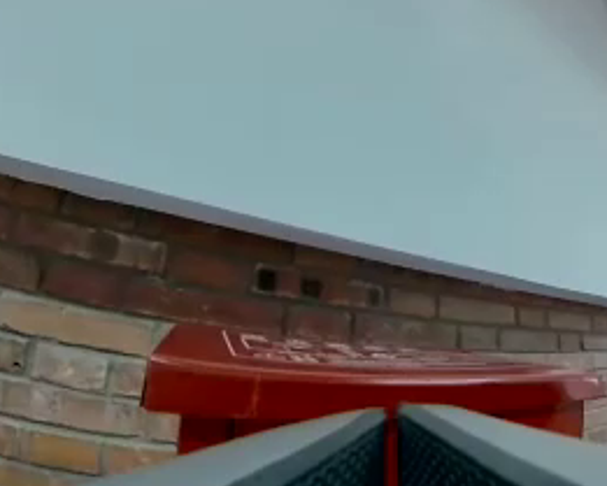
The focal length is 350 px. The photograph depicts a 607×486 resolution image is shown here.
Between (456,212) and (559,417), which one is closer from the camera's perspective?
(559,417)

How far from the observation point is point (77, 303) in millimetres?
487

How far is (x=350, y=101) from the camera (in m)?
0.523

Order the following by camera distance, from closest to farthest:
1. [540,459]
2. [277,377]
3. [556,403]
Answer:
[540,459]
[277,377]
[556,403]

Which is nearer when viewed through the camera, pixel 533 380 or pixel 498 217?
pixel 533 380

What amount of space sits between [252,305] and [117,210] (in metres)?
0.250

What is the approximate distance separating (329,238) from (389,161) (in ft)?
0.531

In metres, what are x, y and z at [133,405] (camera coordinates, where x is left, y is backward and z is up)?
(0.251, -0.481, -0.230)

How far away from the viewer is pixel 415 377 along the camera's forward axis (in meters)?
0.193

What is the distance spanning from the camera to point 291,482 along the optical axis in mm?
70

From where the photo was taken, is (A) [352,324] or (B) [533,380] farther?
(A) [352,324]

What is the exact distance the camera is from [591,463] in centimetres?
5.2

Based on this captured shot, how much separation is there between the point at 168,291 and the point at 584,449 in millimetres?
539

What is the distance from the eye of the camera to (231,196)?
1.448 ft

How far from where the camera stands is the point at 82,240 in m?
0.503

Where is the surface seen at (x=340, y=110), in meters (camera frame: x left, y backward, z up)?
(-0.051, -0.515, 0.203)

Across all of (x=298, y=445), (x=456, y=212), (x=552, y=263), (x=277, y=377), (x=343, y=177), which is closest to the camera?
(x=298, y=445)

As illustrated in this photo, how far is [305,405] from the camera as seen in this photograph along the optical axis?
0.550ft

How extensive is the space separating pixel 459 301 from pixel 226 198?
1.691 ft

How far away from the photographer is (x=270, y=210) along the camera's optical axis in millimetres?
453

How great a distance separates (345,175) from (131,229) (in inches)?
12.93

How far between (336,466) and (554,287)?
28.80 inches

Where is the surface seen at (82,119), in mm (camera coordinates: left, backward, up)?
(275, -403, 145)
